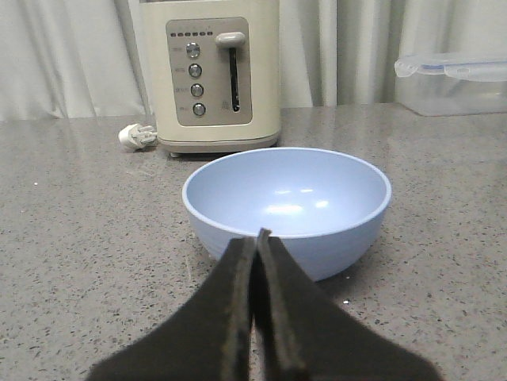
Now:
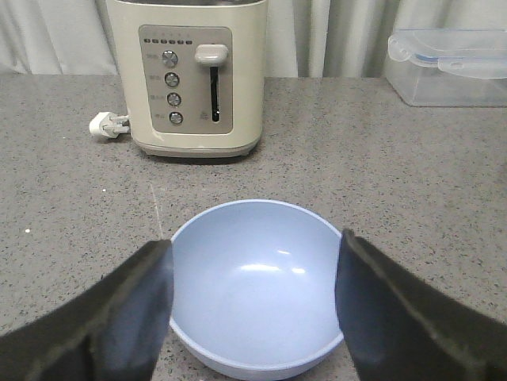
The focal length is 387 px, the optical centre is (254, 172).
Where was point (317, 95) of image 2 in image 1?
[332, 116]
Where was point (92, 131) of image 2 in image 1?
[121, 139]
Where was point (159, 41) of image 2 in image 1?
[184, 34]
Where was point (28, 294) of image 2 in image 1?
[52, 247]
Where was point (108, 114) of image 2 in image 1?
[136, 125]
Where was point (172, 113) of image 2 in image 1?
[195, 105]
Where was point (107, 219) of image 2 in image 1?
[133, 197]
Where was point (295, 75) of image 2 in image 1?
[310, 105]
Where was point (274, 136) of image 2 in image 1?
[293, 141]
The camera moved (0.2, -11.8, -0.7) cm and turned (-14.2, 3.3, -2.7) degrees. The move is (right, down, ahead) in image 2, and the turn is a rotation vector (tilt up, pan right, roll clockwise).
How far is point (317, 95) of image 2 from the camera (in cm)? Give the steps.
In image 1: (332, 116)
Lens distortion: small
Corrected for the turn = (332, 116) rotated by (14.2, -3.3, 2.7) degrees = (319, 17)
Shift in y = 17 - 95 = -78 px
Pixels from centre = 17 - 172 = -155 px
Depth = (focal length * move down - pixels from centre * move ahead) / shift = (387 * (-11.8) - (-155) * (-0.7)) / (-78) = (-4566.6 - 108.5) / (-78) = -4675.1 / (-78) = 59.9 cm
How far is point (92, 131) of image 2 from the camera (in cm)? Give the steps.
In image 1: (121, 139)
Lens distortion: small
Corrected for the turn = (121, 139) rotated by (14.2, -3.3, 2.7) degrees = (91, 29)
Shift in y = 29 - 131 = -102 px
Pixels from centre = 29 - 172 = -143 px
Depth = (focal length * move down - pixels from centre * move ahead) / shift = (387 * (-11.8) - (-143) * (-0.7)) / (-102) = (-4566.6 - 100.1) / (-102) = -4666.7 / (-102) = 45.8 cm
